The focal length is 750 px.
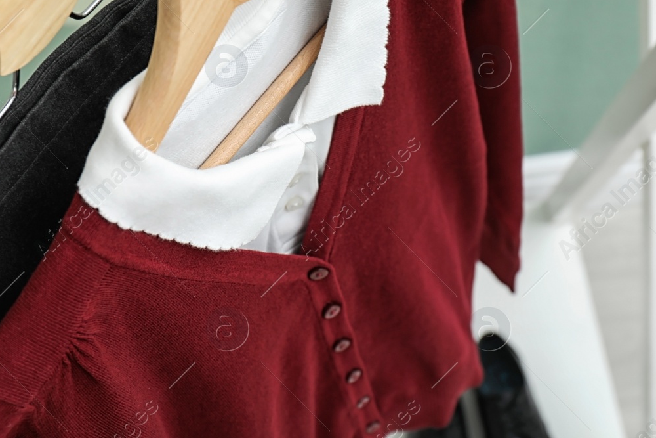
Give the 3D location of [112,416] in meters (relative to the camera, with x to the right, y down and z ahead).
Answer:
(-0.14, 0.12, 0.48)

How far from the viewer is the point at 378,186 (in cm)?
59

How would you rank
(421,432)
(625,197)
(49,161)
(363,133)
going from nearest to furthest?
(49,161) → (363,133) → (421,432) → (625,197)

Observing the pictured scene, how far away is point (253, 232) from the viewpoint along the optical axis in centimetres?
48

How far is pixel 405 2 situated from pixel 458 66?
0.28 ft

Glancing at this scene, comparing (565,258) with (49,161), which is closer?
(49,161)

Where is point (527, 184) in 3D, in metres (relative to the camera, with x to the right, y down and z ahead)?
(0.39, -0.07, 1.43)

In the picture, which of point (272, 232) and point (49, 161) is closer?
point (49, 161)

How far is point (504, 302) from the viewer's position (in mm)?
1224

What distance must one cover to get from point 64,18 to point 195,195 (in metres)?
0.12

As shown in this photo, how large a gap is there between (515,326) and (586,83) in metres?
0.43

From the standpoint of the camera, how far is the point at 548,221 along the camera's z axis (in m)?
1.27

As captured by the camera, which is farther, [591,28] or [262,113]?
[591,28]

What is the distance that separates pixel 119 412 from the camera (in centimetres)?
48

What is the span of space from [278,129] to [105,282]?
156mm

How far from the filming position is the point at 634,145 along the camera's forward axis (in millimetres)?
833

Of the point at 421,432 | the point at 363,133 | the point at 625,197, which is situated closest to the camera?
the point at 363,133

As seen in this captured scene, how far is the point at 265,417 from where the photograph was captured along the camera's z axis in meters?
0.61

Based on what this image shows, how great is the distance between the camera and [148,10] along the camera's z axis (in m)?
0.47

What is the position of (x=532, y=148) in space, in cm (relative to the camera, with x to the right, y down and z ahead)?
(39, -13, 140)

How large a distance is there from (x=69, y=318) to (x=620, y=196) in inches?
49.9

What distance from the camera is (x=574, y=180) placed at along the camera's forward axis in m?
1.07

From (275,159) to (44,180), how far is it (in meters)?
0.14
